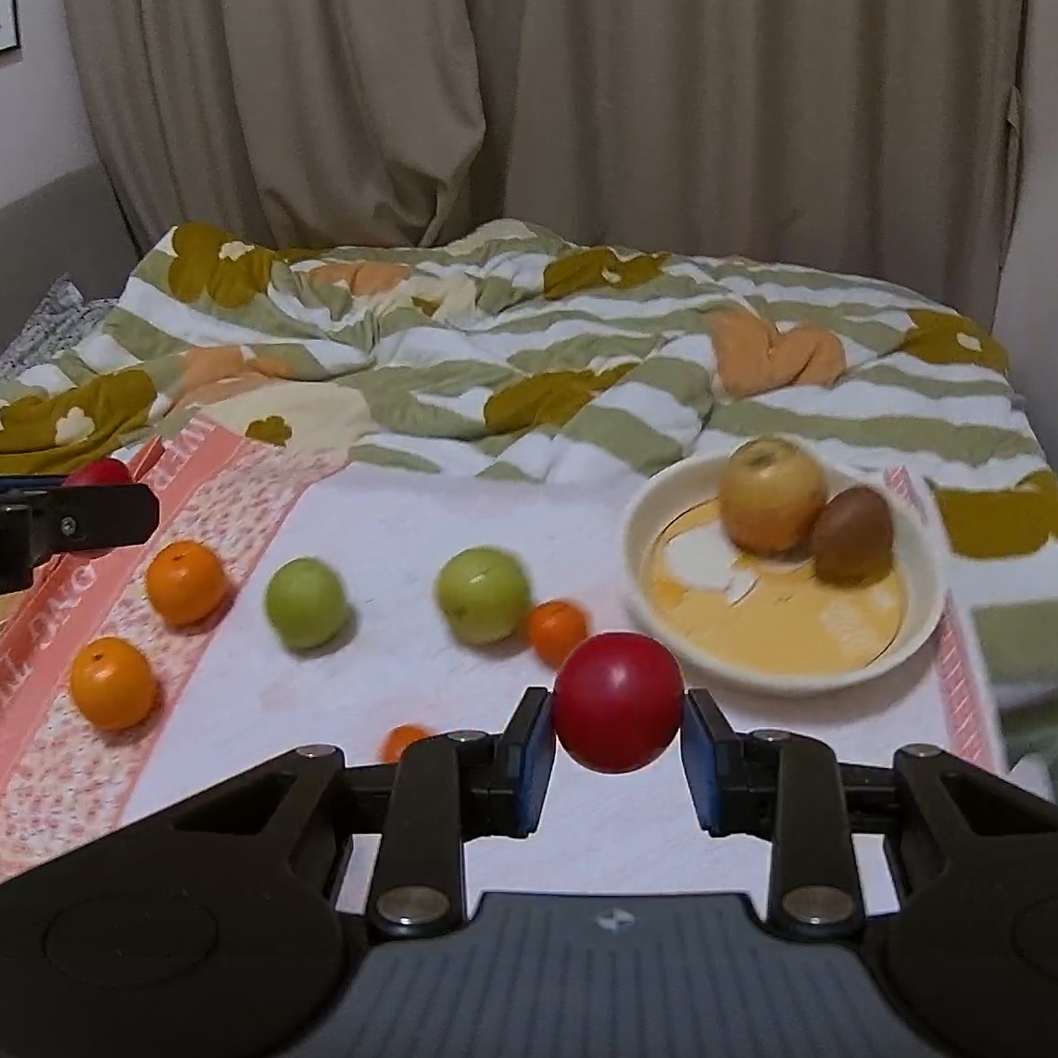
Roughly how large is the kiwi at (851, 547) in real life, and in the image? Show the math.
Physical span ~ 6.1 cm
Opposite edges: (851, 488), (851, 587)
Apparent span = 587 - 488 = 99 px
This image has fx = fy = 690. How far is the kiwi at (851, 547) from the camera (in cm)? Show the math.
Distance from the camera = focal length * physical span / apparent span = 690 * 6.1 / 99 = 42.5 cm
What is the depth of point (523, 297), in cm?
120.0
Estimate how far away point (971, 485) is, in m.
0.78
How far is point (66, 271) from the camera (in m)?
1.17
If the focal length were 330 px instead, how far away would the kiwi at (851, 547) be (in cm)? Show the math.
Distance from the camera = focal length * physical span / apparent span = 330 * 6.1 / 99 = 20.3 cm
